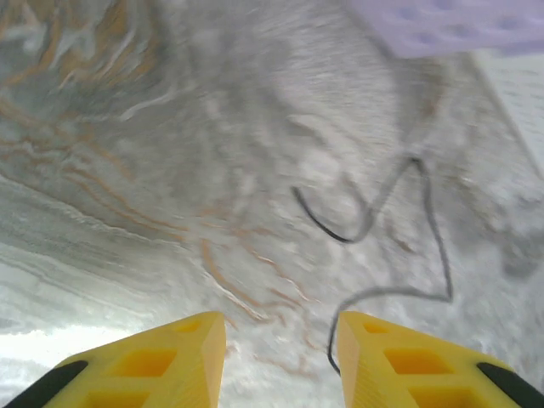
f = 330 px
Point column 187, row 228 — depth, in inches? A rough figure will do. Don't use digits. five inches
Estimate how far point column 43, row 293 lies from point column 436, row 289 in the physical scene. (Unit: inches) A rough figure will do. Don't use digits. nine inches
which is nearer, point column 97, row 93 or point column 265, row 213 point column 97, row 93
